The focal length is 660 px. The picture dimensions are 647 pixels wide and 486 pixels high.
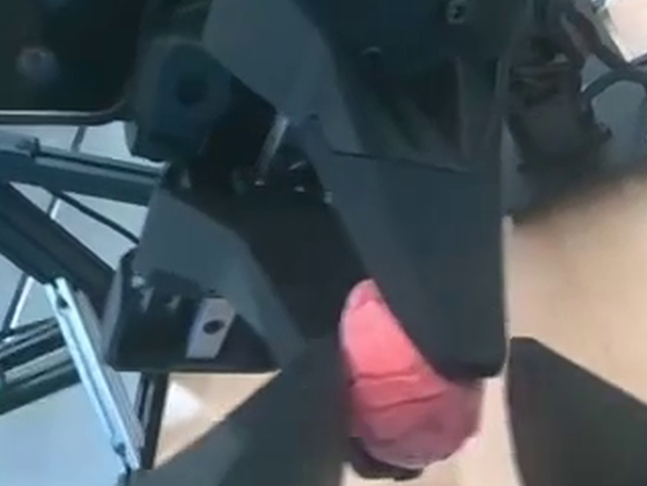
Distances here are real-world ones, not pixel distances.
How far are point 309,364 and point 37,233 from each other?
0.43 meters

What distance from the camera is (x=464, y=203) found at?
102 millimetres

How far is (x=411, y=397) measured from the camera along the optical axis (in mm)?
97

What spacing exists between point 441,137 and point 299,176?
5.1 centimetres

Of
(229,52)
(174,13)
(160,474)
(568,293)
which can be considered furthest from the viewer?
(568,293)

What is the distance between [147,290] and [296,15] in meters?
0.10

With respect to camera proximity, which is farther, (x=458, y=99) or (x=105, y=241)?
(x=105, y=241)

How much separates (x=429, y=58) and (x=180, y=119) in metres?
0.06

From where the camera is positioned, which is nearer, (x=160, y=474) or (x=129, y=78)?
(x=160, y=474)

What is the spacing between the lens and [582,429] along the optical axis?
0.07 m

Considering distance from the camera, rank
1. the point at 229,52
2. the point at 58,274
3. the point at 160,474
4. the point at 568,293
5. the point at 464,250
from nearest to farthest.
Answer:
the point at 160,474
the point at 464,250
the point at 229,52
the point at 568,293
the point at 58,274

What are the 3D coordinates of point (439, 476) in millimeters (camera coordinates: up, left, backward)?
(-130, -65, -358)

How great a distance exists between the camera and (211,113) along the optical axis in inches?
6.00

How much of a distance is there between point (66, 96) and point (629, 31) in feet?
1.58

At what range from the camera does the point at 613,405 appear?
0.08 meters

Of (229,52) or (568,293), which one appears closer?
(229,52)

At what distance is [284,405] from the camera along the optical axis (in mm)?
78

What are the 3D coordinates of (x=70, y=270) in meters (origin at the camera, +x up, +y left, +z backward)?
(-0.020, 0.183, -0.496)

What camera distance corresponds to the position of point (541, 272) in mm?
407

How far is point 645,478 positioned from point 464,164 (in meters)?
0.06

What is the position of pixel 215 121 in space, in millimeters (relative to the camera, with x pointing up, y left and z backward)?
(27, 24, -153)

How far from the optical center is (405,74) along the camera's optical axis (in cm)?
11.3

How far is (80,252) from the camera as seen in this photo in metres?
0.50
